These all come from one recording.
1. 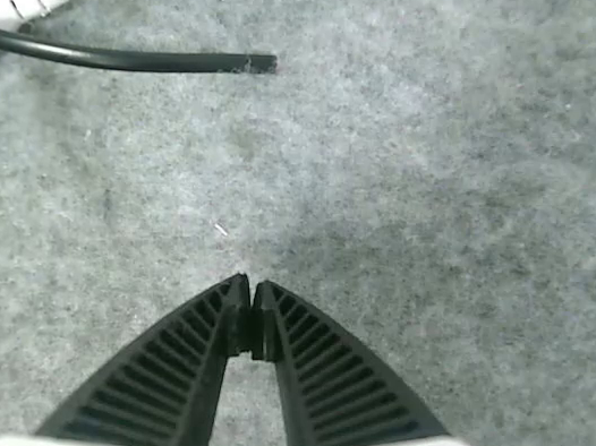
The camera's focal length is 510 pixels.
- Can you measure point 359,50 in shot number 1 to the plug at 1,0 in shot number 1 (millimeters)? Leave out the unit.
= 109
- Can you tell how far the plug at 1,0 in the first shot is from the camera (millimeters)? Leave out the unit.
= 150
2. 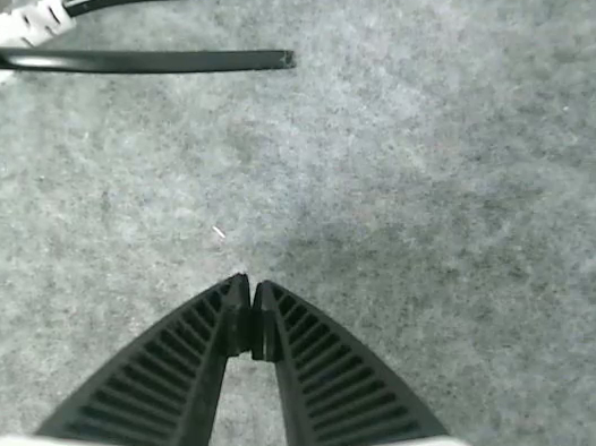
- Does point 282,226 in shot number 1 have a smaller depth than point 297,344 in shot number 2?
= No.
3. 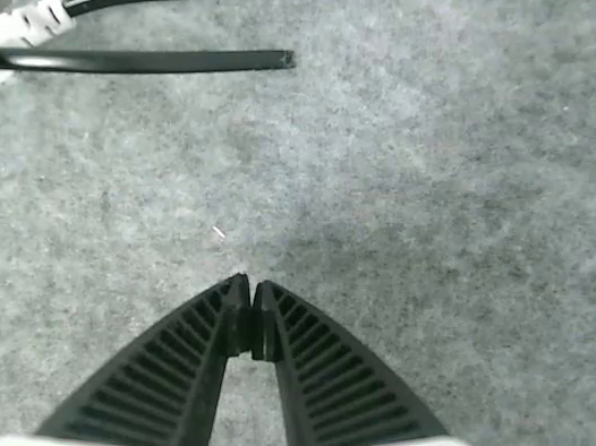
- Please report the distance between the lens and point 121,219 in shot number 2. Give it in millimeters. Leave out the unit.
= 153
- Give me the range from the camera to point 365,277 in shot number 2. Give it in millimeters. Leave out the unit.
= 146
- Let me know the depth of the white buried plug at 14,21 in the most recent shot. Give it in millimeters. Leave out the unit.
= 152
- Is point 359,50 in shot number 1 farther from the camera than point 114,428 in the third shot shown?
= Yes.
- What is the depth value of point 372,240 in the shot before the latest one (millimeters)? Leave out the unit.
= 147
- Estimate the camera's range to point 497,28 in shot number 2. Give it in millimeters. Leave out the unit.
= 147
